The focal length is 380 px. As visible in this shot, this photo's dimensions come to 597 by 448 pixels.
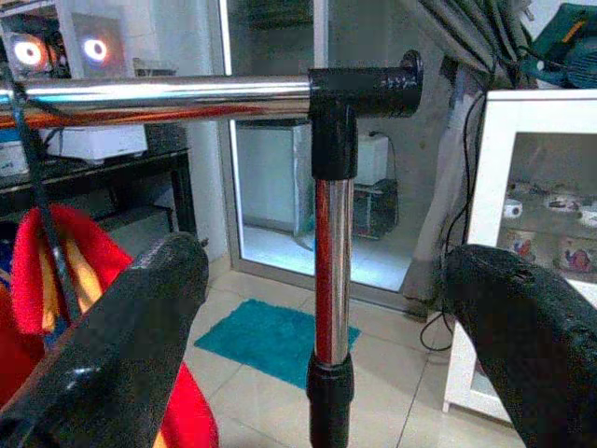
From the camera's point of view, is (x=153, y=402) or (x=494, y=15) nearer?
(x=153, y=402)

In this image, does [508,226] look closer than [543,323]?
No

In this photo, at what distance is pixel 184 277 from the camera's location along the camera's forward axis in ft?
0.28

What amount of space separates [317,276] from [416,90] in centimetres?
13.4

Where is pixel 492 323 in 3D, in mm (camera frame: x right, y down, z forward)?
(43, 23, 82)

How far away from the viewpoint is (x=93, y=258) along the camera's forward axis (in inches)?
9.71

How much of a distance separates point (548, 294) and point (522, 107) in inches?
29.24

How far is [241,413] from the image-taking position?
102.2 centimetres

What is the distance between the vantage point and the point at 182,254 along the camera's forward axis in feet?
0.28

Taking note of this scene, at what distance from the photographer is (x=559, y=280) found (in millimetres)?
73

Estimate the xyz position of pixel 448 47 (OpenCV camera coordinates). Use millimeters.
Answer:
(404, -465, 1005)

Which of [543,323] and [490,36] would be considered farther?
[490,36]

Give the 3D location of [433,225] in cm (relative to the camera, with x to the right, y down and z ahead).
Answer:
(39.4, 1.6, 109.4)

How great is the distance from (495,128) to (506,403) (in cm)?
75.0

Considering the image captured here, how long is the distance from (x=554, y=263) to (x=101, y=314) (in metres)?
0.89

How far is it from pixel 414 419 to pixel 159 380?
1.08 m

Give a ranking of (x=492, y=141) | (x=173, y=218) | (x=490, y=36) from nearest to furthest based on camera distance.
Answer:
(x=492, y=141)
(x=490, y=36)
(x=173, y=218)

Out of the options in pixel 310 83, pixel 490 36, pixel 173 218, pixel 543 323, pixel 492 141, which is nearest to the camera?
pixel 543 323

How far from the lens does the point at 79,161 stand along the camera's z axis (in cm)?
111.8

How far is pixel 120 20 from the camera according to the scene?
3.569ft

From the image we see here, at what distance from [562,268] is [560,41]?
0.46 m

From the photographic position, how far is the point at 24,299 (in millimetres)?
210

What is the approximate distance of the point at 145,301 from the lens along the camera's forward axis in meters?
0.07
